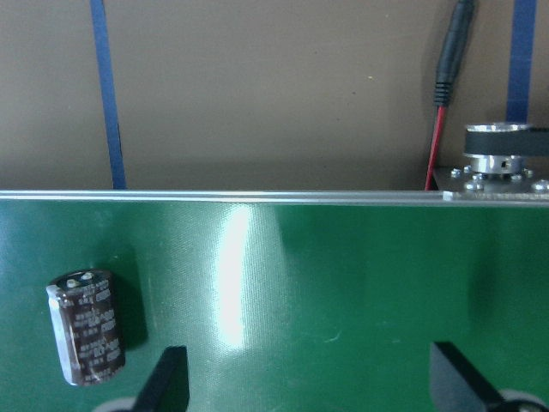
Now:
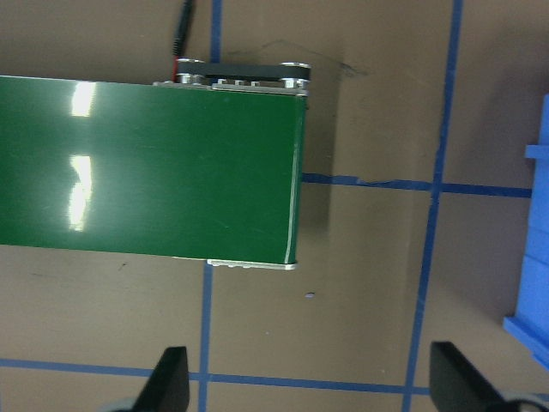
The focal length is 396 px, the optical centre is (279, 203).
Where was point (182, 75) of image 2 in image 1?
[488, 159]
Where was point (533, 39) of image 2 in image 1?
out of view
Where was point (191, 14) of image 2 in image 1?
[470, 21]
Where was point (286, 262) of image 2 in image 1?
out of view
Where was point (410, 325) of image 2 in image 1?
out of view
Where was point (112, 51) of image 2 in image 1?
[320, 109]
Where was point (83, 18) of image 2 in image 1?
[269, 60]
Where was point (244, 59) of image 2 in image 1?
out of view
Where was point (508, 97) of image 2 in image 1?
out of view
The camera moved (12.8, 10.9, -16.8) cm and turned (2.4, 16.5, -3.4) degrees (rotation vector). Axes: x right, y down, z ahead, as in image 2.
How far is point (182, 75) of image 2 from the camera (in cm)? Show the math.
Same point in image 1: (488, 159)
Lens distortion: small
Corrected for the turn = (488, 159) rotated by (-2.4, -16.5, 3.4) degrees = (359, 187)
Parallax in x = 359 - 182 = 177 px
Pixels from centre = 359 - 279 = 80 px
Depth = (focal length * move right - pixels from centre * move ahead) / parallax = (396 * 12.8 - 80 * (-16.8)) / 177 = (5068.8 - (-1344)) / 177 = 6412.8 / 177 = 36.2 cm
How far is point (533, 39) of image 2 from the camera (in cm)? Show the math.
Same point in image 1: out of view, so can't triangulate
Depth by eye ≈ 39.6 cm
